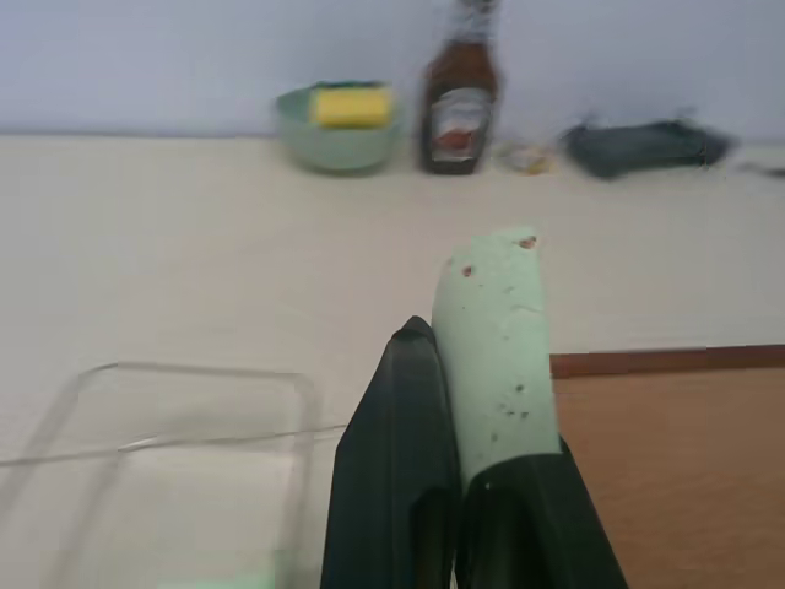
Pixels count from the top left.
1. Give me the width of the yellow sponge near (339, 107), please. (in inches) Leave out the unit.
1.4
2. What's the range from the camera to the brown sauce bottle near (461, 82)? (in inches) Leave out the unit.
18.2
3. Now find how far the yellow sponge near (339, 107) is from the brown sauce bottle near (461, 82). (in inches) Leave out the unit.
4.9
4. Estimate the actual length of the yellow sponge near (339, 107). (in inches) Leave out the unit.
2.9
